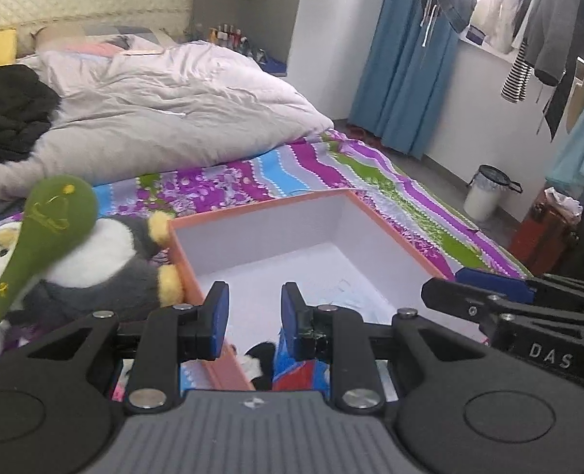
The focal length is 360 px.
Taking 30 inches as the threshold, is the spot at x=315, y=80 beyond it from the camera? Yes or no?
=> Yes
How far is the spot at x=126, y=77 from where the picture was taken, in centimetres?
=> That's 92.0 centimetres.
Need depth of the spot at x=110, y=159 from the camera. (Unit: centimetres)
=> Its depth is about 60.3 centimetres.
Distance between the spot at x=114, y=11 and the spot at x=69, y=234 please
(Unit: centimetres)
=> Just about 164.8 centimetres.
